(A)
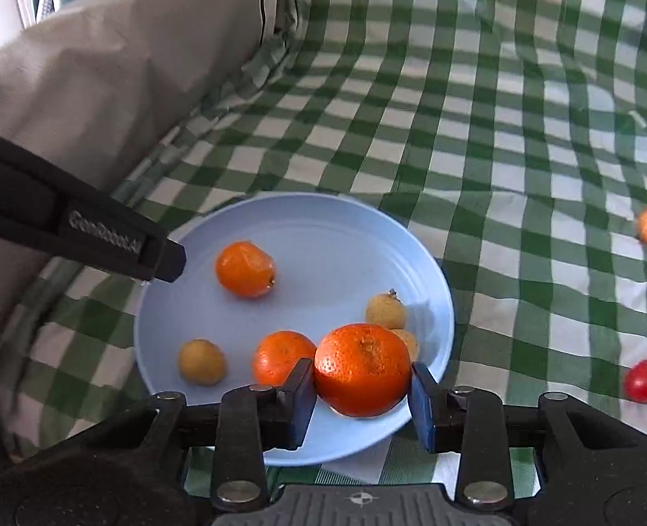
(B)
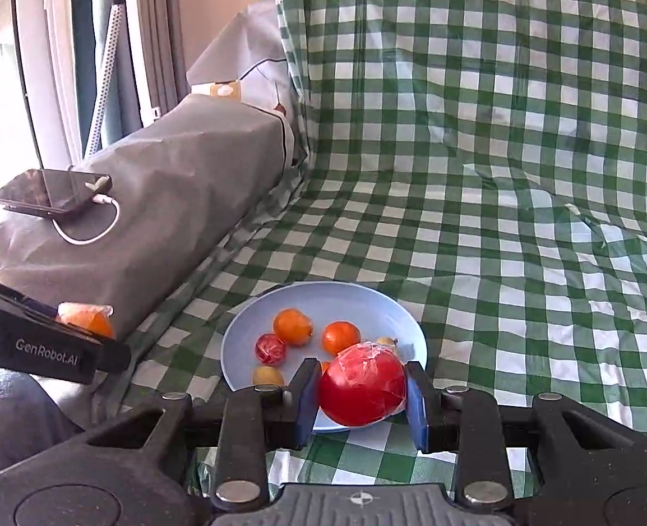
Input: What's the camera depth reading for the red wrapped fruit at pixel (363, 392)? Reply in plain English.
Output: I'd say 122 millimeters.
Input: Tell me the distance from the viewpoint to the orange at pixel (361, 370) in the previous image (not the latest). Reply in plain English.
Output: Maybe 125 millimeters.
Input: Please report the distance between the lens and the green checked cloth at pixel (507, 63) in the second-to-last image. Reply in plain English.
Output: It's roughly 458 millimeters from the lens.
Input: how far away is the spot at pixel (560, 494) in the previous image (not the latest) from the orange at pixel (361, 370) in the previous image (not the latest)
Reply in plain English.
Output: Straight line: 79 millimeters.
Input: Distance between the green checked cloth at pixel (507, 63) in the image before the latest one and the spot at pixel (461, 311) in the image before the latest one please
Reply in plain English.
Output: ~371 millimeters
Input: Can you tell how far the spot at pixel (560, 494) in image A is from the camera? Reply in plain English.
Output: Around 49 millimeters.
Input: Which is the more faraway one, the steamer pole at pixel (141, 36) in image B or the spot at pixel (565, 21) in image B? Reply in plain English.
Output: The steamer pole at pixel (141, 36) in image B lies farther out.
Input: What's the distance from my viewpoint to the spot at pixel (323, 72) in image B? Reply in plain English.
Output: Somewhere near 740 millimeters.
